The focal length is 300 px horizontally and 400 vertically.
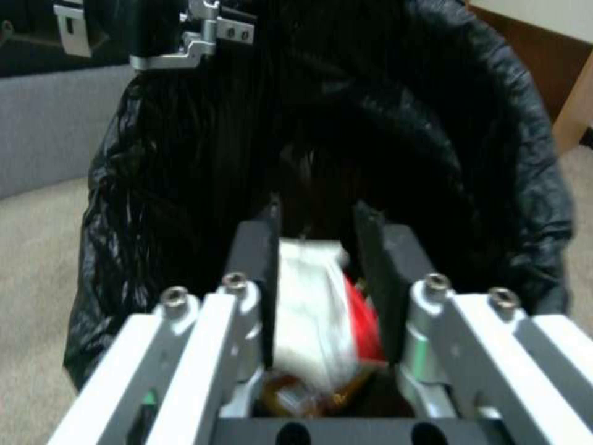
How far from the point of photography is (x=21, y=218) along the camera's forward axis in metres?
0.587

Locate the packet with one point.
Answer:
(315,321)

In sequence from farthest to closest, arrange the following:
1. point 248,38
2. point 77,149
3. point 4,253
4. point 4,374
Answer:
point 77,149 > point 4,253 > point 4,374 > point 248,38

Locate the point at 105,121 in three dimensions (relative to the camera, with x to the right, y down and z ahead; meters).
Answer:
(-0.420, -0.168, 0.653)

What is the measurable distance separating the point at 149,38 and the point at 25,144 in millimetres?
619

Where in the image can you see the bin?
[185,154]

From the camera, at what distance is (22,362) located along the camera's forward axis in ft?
1.379

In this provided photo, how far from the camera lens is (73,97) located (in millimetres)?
609

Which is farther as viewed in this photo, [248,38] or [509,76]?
[248,38]

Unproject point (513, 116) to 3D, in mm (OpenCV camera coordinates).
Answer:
(110, -41, 153)

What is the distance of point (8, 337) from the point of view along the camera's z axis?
440 mm

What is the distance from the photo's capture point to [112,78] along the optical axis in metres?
0.630

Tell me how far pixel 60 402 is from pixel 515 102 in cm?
53.6

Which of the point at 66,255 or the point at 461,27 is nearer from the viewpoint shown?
the point at 461,27

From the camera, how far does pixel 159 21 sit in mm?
181

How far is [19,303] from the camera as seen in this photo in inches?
18.74

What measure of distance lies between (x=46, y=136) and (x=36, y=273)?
0.230 meters

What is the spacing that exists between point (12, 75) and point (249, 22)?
595mm

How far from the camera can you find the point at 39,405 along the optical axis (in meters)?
0.391
